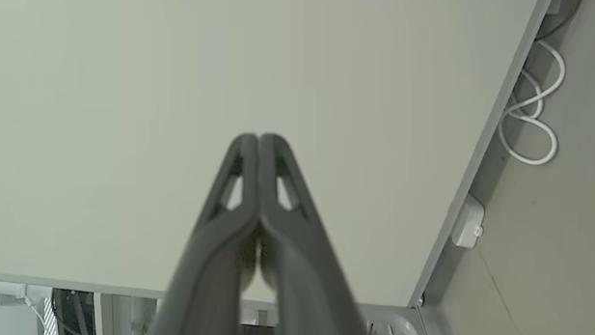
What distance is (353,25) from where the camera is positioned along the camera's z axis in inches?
27.54

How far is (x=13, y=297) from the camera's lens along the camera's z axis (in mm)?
1062

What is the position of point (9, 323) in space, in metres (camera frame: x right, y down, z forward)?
(-0.692, 0.377, 1.107)

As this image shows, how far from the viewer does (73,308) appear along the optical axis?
1101mm

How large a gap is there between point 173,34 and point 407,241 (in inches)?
23.52

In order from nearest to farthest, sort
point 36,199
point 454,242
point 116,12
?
point 116,12 < point 36,199 < point 454,242

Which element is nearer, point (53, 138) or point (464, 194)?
point (53, 138)

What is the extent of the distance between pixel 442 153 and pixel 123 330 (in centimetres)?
96.0

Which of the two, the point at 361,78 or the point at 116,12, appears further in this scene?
the point at 361,78

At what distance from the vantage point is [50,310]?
1088mm

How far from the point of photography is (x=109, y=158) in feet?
2.606

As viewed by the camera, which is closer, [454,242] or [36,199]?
[36,199]

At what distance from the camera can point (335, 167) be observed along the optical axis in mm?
845

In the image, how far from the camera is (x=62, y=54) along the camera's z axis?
68.2 centimetres

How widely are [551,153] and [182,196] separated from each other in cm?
62.1

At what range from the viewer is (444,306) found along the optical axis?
1.070 meters

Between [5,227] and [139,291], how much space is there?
28.9cm

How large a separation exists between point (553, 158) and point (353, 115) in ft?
1.049

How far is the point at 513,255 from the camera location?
0.851 m

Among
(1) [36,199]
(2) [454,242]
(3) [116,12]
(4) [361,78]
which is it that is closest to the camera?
(3) [116,12]

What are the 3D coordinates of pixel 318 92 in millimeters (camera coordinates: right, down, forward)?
(33, -121, 757)

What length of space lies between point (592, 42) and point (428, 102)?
9.74 inches

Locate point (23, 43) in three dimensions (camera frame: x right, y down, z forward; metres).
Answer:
(-0.414, -0.185, 0.667)
